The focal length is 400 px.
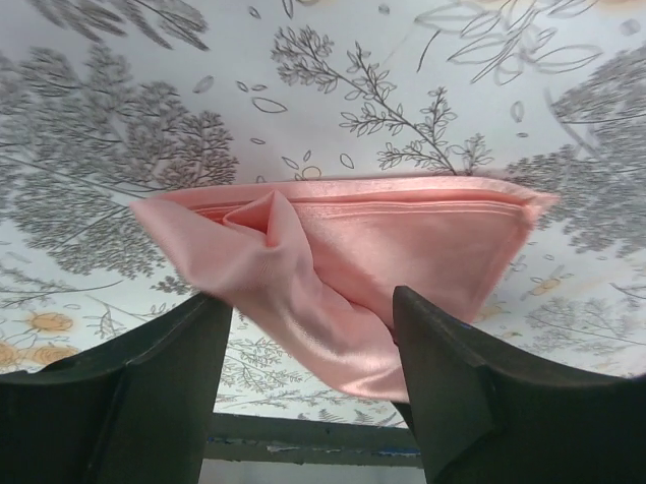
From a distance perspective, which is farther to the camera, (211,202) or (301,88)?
(211,202)

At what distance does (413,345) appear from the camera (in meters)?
0.120

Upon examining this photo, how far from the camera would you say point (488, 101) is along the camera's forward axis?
13.8cm

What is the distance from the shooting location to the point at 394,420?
1.243 ft

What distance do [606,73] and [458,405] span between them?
124mm

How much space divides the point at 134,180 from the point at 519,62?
0.452ft

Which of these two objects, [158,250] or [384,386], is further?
[384,386]

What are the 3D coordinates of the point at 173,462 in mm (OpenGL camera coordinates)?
(-35, -51, -91)

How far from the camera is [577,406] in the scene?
0.047m

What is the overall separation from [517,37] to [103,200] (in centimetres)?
15.3

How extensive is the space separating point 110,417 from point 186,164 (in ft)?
0.324

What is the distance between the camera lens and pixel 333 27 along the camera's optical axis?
114mm

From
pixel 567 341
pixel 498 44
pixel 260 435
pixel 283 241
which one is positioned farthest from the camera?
pixel 260 435

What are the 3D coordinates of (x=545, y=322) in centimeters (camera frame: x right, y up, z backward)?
(14.7, -5.4, -26.4)

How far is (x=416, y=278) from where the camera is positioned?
7.93 inches

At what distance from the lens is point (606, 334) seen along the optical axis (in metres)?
0.288

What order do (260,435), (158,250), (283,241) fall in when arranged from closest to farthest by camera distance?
(283,241), (158,250), (260,435)

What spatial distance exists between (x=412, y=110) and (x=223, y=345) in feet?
0.344

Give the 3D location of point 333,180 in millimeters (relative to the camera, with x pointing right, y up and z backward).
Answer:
(4, 24, -155)

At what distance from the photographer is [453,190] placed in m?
0.165

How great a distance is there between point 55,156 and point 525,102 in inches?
6.43

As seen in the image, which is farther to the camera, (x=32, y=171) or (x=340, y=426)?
(x=340, y=426)

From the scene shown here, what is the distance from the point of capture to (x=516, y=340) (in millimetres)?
278
